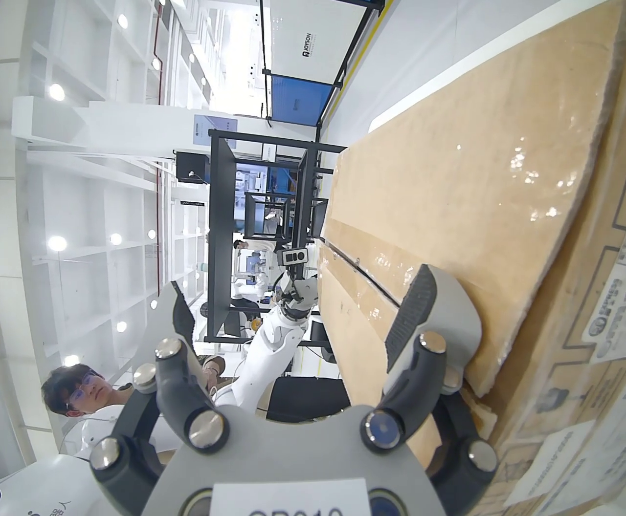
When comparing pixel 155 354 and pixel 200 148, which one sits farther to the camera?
pixel 200 148

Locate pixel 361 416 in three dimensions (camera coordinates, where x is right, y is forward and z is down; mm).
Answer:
(15, 60, 42)

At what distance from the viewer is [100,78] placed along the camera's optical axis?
3.191m

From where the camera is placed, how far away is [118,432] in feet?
0.210

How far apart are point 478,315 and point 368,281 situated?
0.343 feet

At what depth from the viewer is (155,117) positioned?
3.232 metres

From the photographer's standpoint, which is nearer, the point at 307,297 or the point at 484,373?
the point at 484,373

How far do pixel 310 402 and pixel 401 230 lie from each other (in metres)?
0.931

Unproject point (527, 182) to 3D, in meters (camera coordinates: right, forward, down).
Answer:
(0.067, 0.065, -0.022)

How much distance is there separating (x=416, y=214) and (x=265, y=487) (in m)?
0.121

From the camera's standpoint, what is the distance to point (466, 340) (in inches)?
2.84

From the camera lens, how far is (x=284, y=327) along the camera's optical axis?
537 mm

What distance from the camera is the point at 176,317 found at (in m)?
0.092

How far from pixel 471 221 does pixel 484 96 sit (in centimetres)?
5.0

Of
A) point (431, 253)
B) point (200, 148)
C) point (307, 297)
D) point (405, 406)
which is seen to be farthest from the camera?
point (200, 148)

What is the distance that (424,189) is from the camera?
0.381 feet

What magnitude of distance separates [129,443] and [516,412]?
12.2 cm

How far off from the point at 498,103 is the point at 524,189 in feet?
0.121

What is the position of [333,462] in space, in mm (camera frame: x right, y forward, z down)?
(7, 52, 47)

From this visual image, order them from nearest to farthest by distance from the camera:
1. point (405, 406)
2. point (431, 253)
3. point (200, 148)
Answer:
point (405, 406) → point (431, 253) → point (200, 148)

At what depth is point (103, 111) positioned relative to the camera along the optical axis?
10.202 feet

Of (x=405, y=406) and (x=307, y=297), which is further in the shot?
(x=307, y=297)

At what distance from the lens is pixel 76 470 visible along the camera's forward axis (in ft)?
1.100
